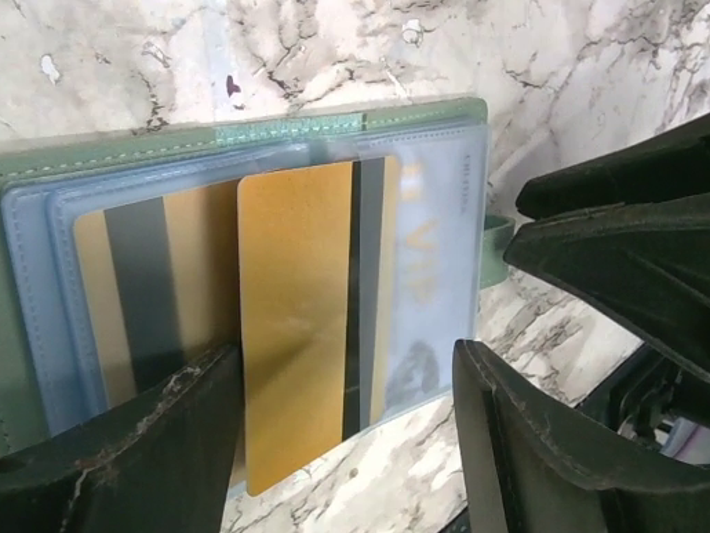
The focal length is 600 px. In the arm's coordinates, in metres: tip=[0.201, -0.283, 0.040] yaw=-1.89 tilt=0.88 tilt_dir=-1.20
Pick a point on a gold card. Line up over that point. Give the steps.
Gold card: pixel (292, 312)
Going straight down, the gripper lands at: (314, 335)
Gap right in the picture ≈ -0.007 m
Gap up in the picture ≈ 0.008 m
Picture right, in the arm's axes = (cos(yaw), sin(yaw)) = (cos(-1.89), sin(-1.89)) = (-0.314, -0.949)
Picture up, in the arm's axes = (-sin(yaw), cos(yaw)) = (0.949, -0.314)
Move = gap right * picture right + gap up * picture up = -0.007 * (-0.314, -0.949) + 0.008 * (0.949, -0.314) = (0.010, 0.004) m
New position = tip + move = (0.201, -0.283) + (0.010, 0.004) = (0.211, -0.279) m
Length of the move = sqrt(0.010^2 + 0.004^2) = 0.011 m
Lined up already (within 0.02 m)? 0.011 < 0.02, so yes
